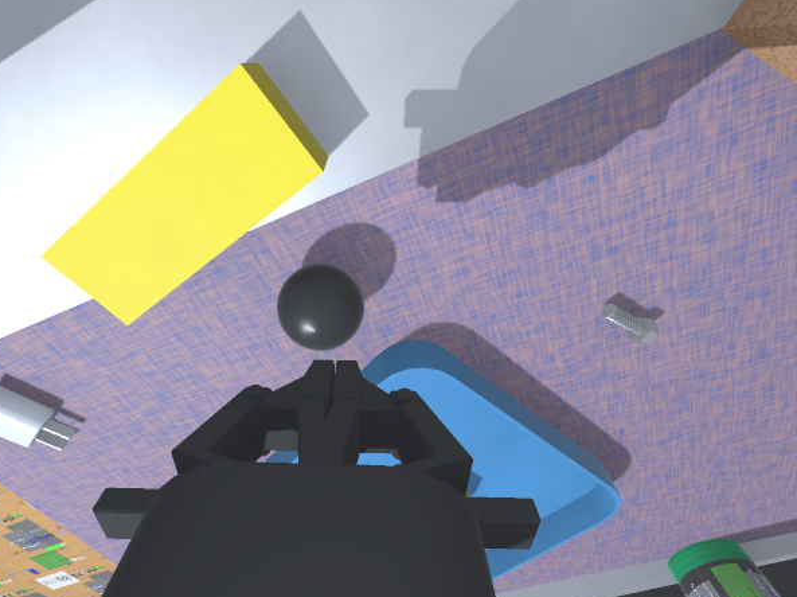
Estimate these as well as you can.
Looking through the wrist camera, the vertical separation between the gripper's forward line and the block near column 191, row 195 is 5 cm up.
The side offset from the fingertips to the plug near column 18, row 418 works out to 19 cm to the left.
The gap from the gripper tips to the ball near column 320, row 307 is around 4 cm.
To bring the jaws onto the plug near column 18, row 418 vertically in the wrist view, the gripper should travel 8 cm down.
